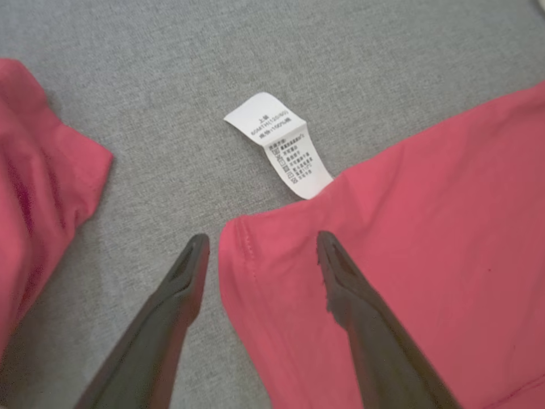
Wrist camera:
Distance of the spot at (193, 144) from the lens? 0.137 m
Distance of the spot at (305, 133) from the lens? 0.136 m
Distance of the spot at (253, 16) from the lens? 0.156 m
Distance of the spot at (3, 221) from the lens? 0.091 m
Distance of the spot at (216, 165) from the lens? 0.137 m
